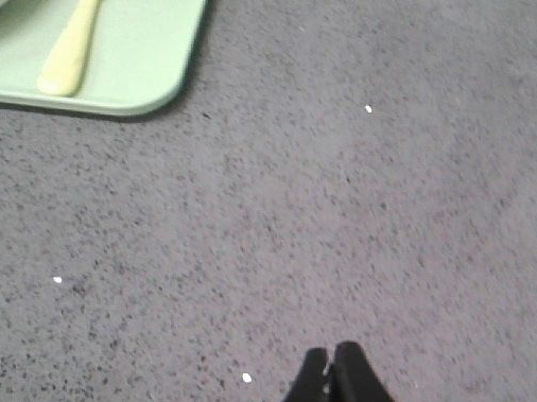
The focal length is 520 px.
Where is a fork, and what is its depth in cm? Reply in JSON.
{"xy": [69, 50], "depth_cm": 34.1}
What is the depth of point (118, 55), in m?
0.346
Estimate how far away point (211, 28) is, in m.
0.376
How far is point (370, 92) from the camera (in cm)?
35.7
